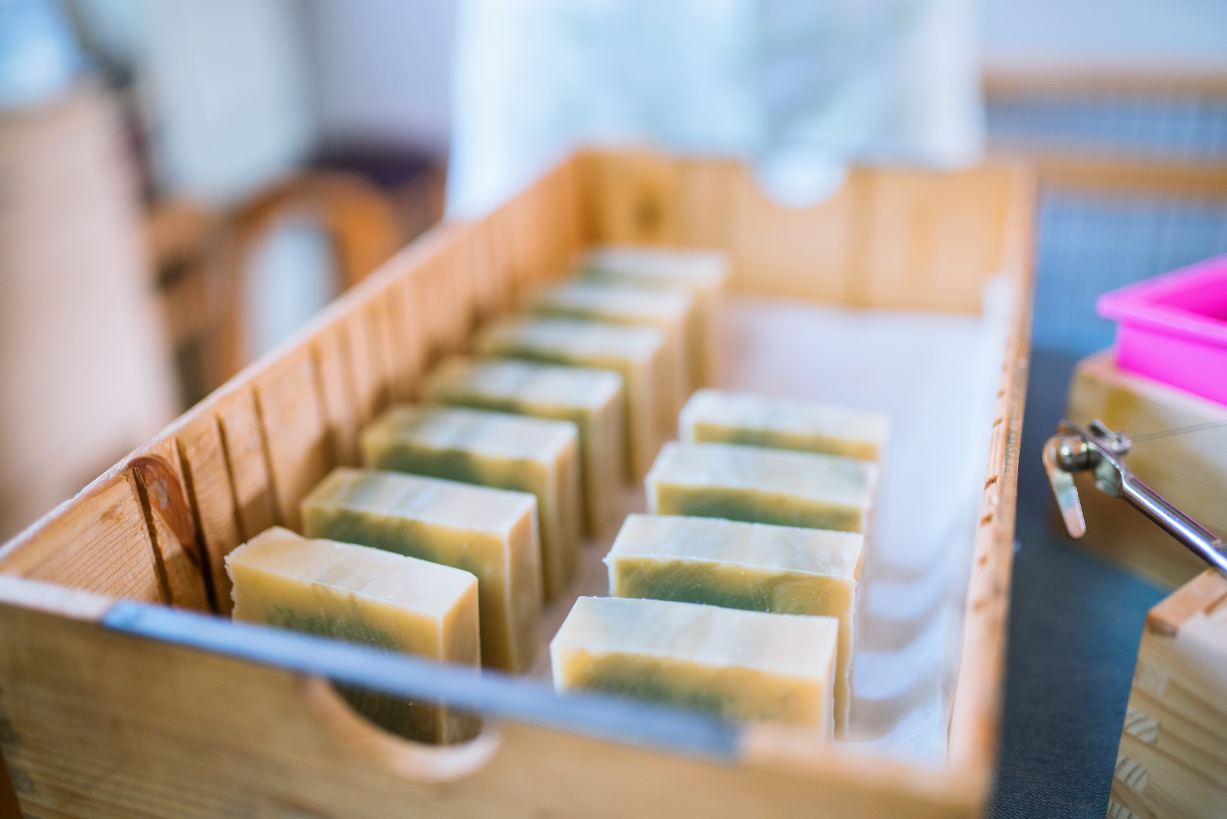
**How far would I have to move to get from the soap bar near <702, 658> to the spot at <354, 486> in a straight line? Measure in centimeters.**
roughly 15.4 cm

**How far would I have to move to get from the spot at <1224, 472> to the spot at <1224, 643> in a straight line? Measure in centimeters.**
roughly 9.8 cm

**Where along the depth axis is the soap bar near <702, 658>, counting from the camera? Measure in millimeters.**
roughly 371 mm

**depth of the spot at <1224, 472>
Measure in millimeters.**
roughly 443 mm

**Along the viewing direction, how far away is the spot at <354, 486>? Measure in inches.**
roughly 18.5 in

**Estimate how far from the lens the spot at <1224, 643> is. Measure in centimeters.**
roughly 36.1 cm

